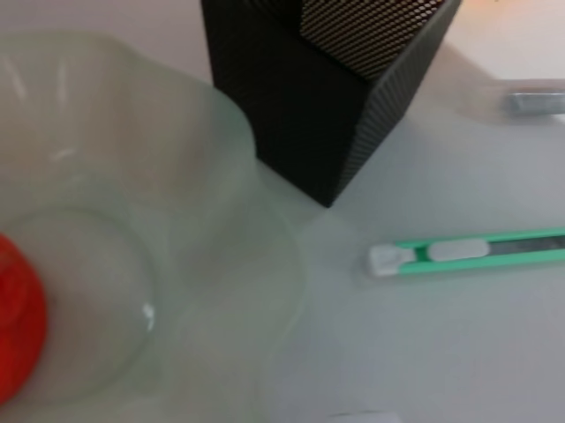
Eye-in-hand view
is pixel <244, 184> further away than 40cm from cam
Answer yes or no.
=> No
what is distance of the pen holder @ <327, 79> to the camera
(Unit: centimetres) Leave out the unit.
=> 18.5
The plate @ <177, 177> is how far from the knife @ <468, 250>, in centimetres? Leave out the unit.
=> 14.0
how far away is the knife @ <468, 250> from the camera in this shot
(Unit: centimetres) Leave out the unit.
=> 25.2
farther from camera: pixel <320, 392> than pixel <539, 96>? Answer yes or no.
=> No
